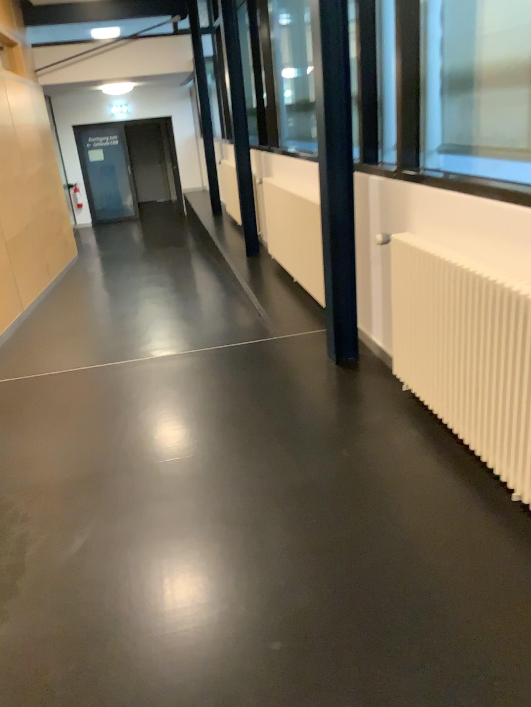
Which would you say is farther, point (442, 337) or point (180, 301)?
point (180, 301)

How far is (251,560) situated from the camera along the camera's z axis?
6.61ft

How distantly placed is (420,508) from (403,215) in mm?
1488

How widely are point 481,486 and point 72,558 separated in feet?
5.12

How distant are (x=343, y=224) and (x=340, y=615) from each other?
2.15 m

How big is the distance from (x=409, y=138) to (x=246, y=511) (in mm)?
1935

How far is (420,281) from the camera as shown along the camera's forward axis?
2664 mm

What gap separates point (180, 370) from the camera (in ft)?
11.9

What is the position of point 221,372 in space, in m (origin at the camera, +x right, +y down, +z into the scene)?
(-0.26, 0.16, 3.52)

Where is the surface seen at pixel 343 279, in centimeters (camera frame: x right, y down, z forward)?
(46, -39, 341)

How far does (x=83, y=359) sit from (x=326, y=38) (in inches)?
97.0

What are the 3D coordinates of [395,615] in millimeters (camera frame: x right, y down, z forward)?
(391, 805, 1742)

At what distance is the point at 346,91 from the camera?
313 cm

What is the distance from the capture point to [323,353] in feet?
12.0

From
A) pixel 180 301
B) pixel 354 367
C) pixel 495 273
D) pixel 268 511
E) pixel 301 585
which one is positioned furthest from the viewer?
pixel 180 301

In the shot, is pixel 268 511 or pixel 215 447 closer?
pixel 268 511

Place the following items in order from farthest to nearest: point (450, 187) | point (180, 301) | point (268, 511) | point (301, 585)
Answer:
point (180, 301) > point (450, 187) > point (268, 511) > point (301, 585)

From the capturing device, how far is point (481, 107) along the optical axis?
253cm

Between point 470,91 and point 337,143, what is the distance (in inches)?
28.8

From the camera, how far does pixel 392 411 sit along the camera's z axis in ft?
9.44

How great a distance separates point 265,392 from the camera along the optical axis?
323 centimetres

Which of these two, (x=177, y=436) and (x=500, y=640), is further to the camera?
(x=177, y=436)

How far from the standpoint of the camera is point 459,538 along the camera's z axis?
202 centimetres
